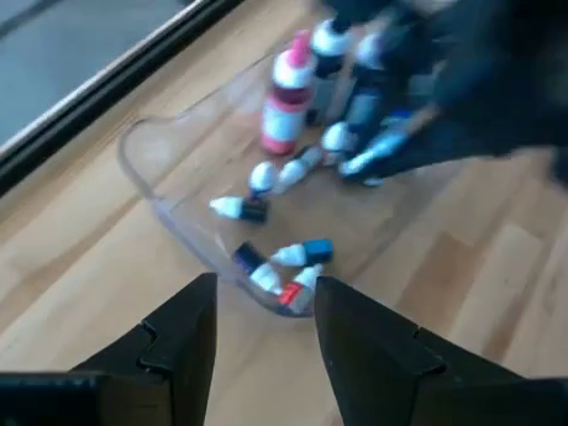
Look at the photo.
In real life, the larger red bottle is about 0.109 meters long.
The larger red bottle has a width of 0.034 meters.
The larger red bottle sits 0.313 meters from the camera.
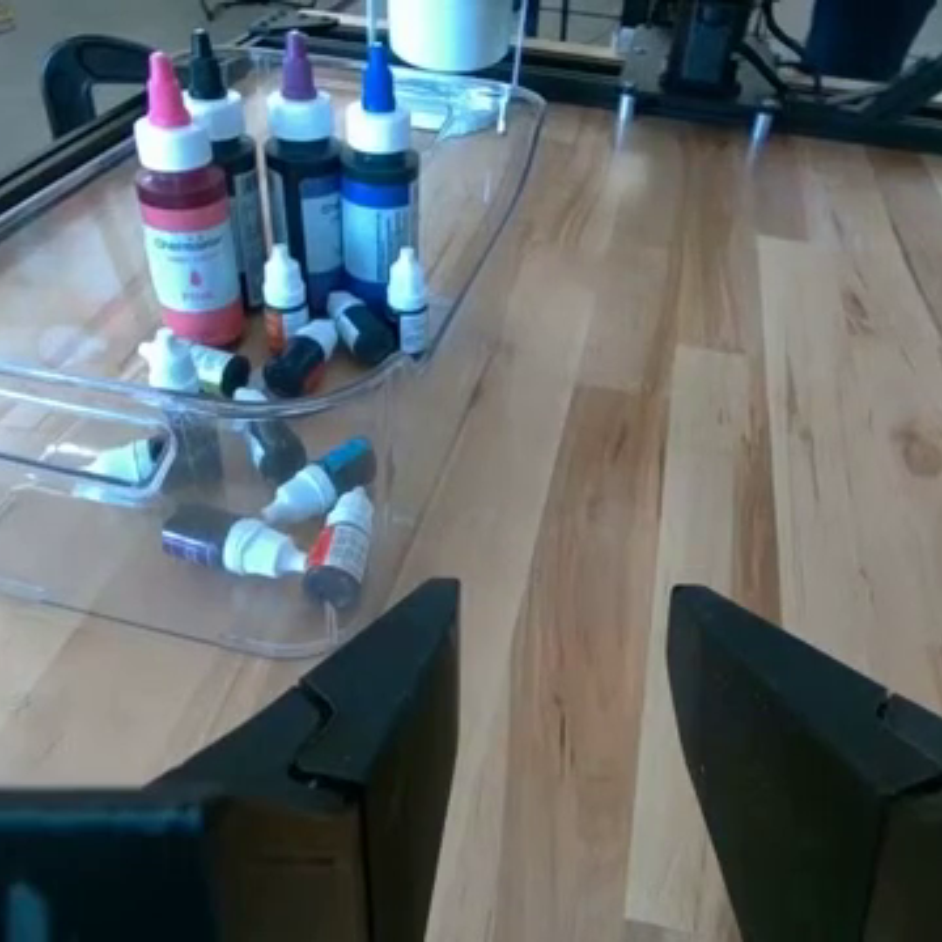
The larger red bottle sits 0.333 meters from the camera.
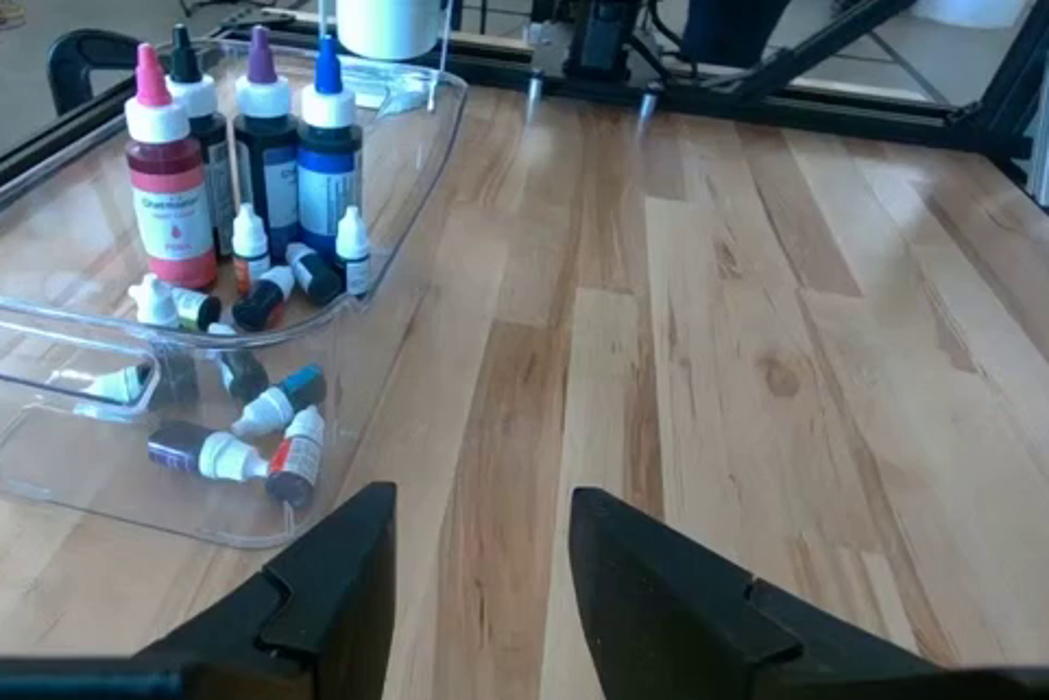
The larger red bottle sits 0.331 meters from the camera.
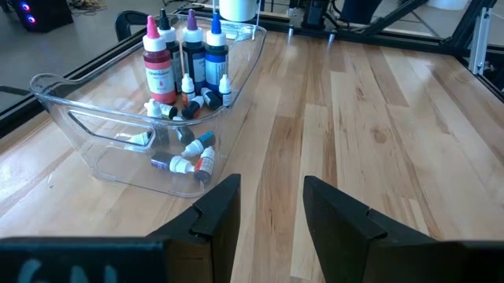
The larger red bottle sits 0.331 meters from the camera.
